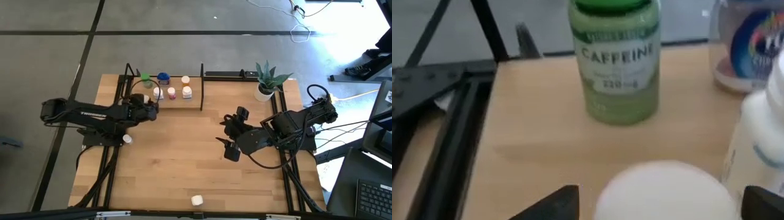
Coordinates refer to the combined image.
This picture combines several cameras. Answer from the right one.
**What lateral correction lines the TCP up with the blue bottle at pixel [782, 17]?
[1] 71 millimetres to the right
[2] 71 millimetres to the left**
1

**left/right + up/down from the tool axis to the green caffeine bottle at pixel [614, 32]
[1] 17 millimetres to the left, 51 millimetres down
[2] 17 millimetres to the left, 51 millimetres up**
2

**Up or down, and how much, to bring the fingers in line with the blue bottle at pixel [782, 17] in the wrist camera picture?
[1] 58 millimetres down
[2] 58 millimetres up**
2

